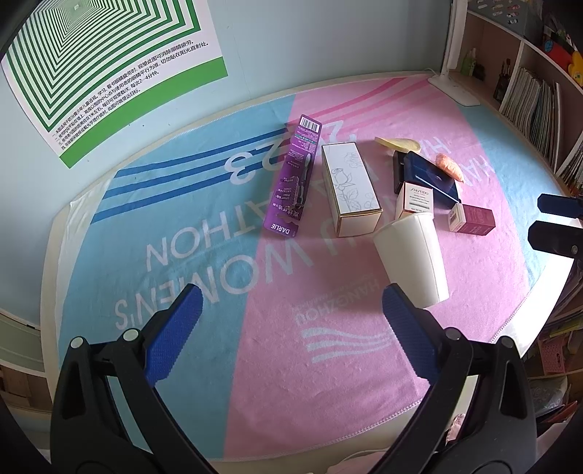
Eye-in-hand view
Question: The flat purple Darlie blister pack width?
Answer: Around 1.6 inches.

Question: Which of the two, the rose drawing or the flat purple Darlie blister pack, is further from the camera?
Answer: The flat purple Darlie blister pack.

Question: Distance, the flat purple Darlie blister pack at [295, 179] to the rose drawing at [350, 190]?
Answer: Around 3.0 inches.

